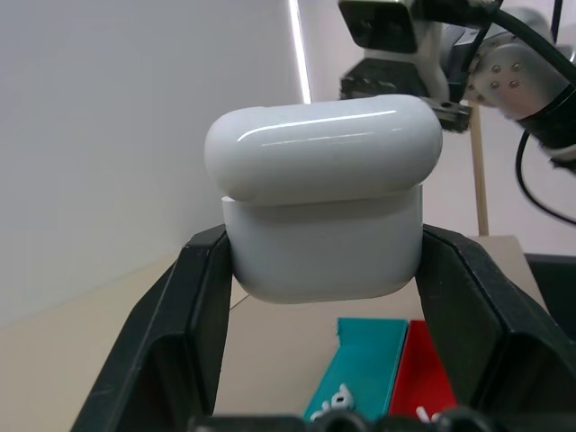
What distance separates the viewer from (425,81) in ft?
0.682

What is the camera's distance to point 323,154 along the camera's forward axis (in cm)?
7.0

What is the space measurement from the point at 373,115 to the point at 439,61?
0.662 ft

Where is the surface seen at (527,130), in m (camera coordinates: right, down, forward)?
(0.197, -0.072, 0.289)

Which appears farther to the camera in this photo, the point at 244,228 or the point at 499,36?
the point at 499,36

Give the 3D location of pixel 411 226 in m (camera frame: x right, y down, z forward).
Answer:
(0.029, 0.002, 0.083)

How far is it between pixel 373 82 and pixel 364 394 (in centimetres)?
24.0

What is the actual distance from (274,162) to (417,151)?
0.029 metres

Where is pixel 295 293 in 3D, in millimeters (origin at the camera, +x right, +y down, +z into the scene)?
(2, 19, 90)

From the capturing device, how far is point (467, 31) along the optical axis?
0.768 ft

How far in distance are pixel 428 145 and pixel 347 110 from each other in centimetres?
1.8

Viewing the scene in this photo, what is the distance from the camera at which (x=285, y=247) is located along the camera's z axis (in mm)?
86

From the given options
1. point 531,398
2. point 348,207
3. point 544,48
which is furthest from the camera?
point 544,48

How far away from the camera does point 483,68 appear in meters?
0.251

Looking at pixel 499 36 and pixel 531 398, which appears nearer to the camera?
pixel 531 398

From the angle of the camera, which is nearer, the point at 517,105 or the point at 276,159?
the point at 276,159

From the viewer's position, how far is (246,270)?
0.292 feet

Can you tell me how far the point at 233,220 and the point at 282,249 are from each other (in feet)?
0.045

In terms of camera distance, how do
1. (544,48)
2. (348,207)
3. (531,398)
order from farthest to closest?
(544,48)
(348,207)
(531,398)

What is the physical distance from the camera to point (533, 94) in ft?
0.849

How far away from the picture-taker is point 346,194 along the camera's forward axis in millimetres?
76

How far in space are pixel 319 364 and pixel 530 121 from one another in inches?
10.99

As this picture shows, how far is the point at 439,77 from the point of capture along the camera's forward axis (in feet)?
0.709
